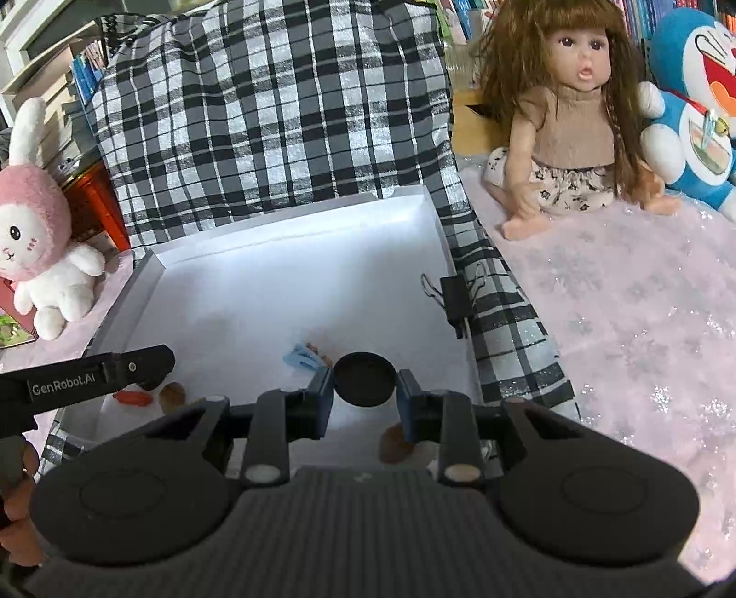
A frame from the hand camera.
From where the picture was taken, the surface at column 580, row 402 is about 16.5 cm away.
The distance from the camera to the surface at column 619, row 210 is 26.1 cm.
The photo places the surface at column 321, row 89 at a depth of 28.5 cm.
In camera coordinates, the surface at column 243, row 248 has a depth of 33.0 cm.
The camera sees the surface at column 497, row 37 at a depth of 21.9 cm.
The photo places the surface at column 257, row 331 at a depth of 25.1 cm.
